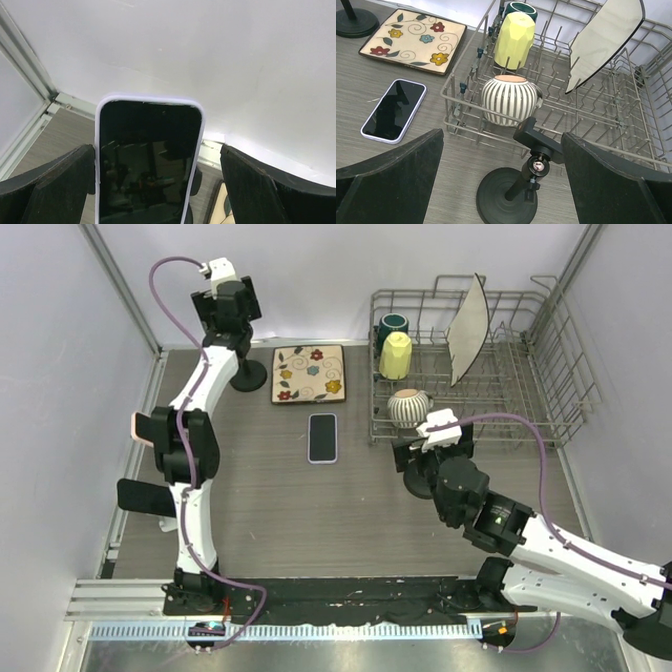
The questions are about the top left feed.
How big is the sideways gap from the hand to the phone at pixel <147, 175>, and which way? Answer in a sentence.
I'd say 0.7 centimetres left.
